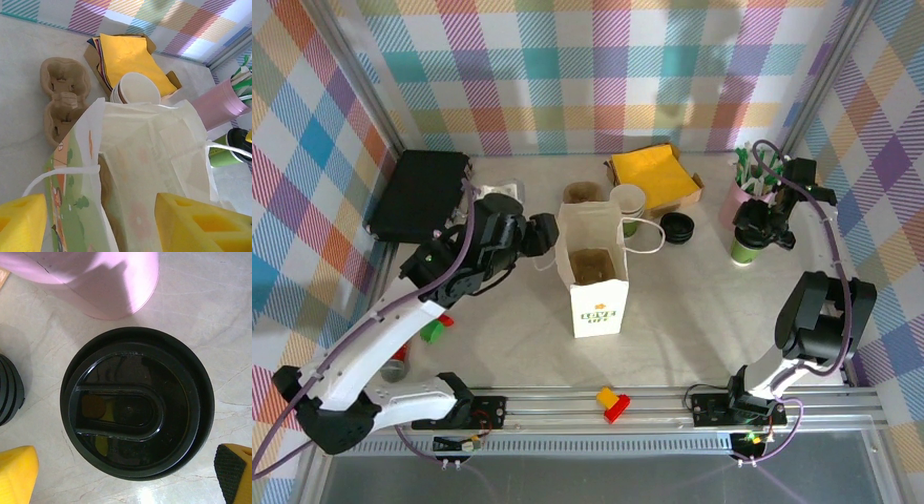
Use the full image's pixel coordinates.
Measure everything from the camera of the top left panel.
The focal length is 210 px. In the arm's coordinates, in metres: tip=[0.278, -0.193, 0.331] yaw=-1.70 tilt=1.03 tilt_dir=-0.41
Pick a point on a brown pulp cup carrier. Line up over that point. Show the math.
Brown pulp cup carrier: at (62, 97)
Spot straight below the gripper: (21, 231)
Error right in the image ~ 0.032 m
Error up in the image ~ 0.240 m
Image right, in the arm's axes = (cos(yaw), sin(yaw)) = (cos(-1.70), sin(-1.70)) = (-0.129, -0.992)
Image up, in the arm's axes = (-sin(yaw), cos(yaw)) = (0.992, -0.129)
Move = error right * image right + error up * image up = 0.032 * (-0.129, -0.992) + 0.240 * (0.992, -0.129) = (0.234, -0.063) m
New position = tip + move = (0.278, -0.193) + (0.234, -0.063) = (0.512, -0.256) m
Length of the move = sqrt(0.234**2 + (-0.063)**2) = 0.242 m
Lined up already (within 0.02 m)? 0.242 >= 0.02, so no
